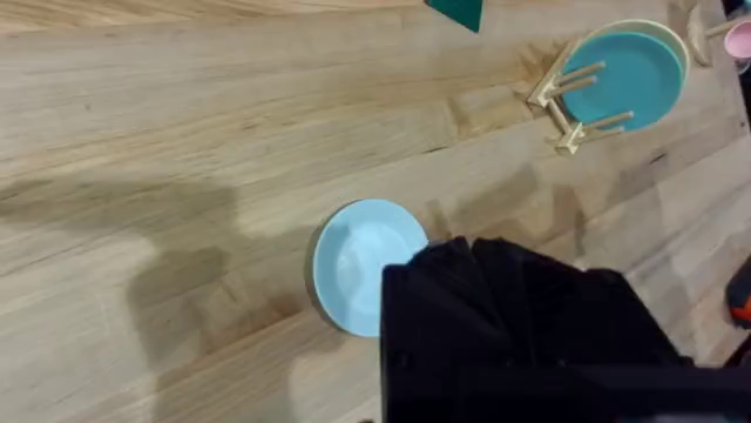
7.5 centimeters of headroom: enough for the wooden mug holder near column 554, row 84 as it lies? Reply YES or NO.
YES.

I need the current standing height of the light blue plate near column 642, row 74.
11.7 centimeters.

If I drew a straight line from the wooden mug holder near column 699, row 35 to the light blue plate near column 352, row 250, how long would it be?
73.0 centimeters.

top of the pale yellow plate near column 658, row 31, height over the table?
12.1 centimeters.

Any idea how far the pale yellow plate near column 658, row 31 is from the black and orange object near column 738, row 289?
52.5 centimeters.

